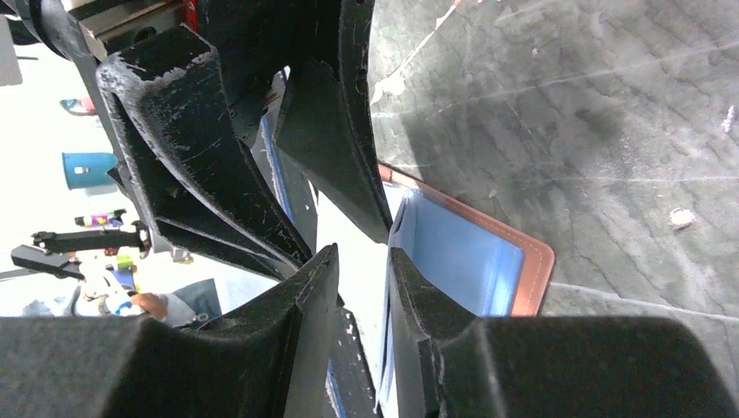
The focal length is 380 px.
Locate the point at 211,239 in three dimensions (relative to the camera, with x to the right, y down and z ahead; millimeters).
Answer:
(-68, 13, 156)

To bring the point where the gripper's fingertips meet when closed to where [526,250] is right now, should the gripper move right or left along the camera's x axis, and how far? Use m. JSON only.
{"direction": "right", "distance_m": 0.067}

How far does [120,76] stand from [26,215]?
293.9 centimetres

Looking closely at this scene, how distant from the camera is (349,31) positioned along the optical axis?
0.408 ft

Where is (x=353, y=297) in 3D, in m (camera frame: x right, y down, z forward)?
(-0.017, 0.068, 0.285)

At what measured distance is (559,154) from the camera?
13.8 cm

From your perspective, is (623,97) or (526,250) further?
(526,250)

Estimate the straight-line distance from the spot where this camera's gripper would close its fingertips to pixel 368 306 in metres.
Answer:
0.131

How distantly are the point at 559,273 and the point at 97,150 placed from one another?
10.014ft

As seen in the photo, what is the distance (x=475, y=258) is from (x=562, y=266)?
1.67 inches

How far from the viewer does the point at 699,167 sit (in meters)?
0.105

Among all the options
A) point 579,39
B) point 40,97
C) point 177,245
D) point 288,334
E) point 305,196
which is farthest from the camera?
point 40,97

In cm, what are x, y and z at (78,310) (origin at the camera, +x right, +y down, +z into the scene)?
(-74.9, 26.0, 94.1)

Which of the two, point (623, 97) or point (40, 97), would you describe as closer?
point (623, 97)

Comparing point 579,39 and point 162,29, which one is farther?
point 579,39

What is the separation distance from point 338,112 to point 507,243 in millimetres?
90

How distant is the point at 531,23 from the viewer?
140 millimetres

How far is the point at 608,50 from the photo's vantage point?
0.120m

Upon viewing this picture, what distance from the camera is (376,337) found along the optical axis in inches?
10.50

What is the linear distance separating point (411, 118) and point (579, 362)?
0.182 meters

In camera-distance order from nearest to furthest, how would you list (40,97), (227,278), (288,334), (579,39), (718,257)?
(288,334) → (718,257) → (579,39) → (227,278) → (40,97)

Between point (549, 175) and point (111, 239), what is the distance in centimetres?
103.9

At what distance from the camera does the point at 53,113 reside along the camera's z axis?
245.8 cm

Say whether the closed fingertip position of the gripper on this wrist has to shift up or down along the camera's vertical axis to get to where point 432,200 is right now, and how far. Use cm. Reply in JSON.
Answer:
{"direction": "up", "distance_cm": 2.2}

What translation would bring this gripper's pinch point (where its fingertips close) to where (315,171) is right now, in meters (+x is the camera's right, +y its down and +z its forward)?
(-0.022, -0.036, 0.028)

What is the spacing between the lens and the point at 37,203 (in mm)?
2249

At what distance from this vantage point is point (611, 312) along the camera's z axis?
0.131 m
